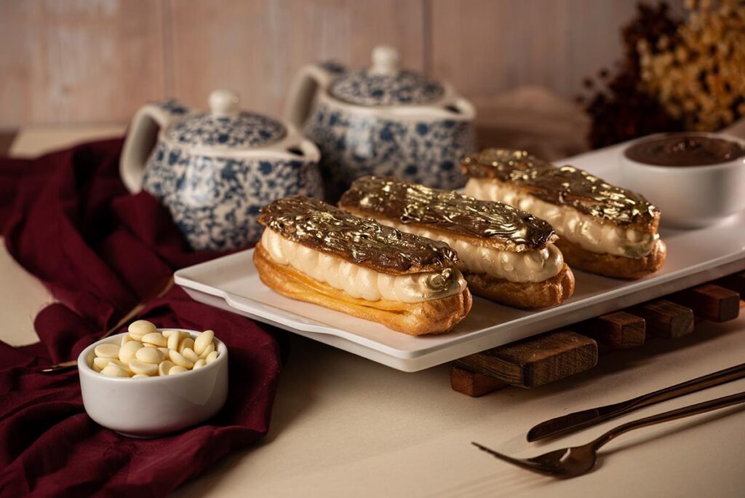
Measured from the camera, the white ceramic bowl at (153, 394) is 681 mm away.
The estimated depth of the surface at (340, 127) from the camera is 968 mm.
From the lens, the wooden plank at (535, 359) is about 705 mm away.
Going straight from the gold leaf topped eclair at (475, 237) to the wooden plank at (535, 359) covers 76 mm.
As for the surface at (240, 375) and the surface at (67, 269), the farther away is the surface at (67, 269).
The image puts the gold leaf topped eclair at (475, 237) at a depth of 747 mm.
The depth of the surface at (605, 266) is 782 mm.
